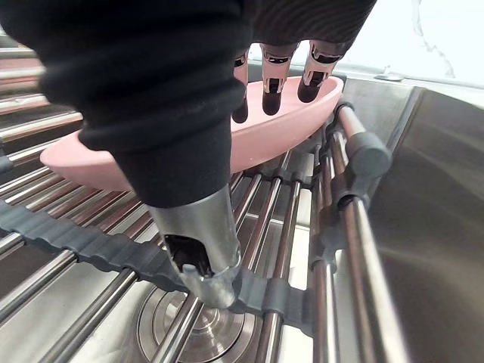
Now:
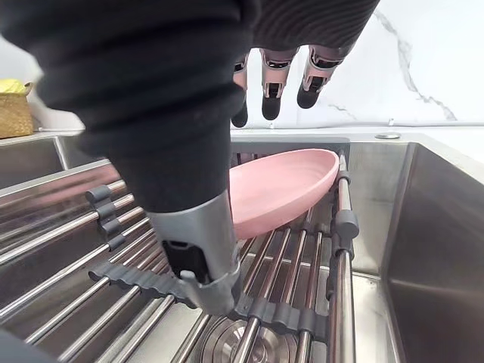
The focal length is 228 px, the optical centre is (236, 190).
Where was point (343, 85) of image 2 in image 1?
hidden
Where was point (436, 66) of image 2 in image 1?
[448, 11]
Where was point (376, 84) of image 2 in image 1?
[382, 19]
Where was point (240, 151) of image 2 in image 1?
hidden
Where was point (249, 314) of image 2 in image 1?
hidden
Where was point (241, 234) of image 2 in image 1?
hidden
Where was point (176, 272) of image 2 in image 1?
on the gripper
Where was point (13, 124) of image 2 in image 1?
out of view
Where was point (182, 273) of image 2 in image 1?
on the gripper
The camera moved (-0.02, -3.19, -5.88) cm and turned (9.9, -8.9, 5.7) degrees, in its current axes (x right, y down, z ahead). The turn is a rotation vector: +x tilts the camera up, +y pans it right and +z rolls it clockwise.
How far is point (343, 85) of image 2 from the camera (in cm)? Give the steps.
Same point in image 1: hidden, so can't triangulate
Depth ≈ 41.1 cm
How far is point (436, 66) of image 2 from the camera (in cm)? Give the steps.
Same point in image 1: (448, 11)
Lens distortion: too large to triangulate
Depth ≈ 35.9 cm
